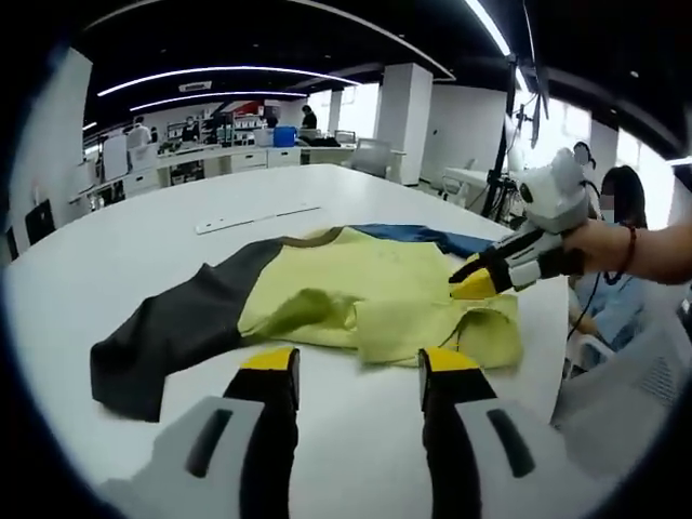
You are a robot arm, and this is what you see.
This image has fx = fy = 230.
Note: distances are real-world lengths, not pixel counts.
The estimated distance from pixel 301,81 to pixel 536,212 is 729 centimetres.
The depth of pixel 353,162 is 288 centimetres.
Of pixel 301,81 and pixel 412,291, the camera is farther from pixel 301,81.
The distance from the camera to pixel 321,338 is 21 centimetres.
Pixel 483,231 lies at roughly 53 centimetres from the camera.
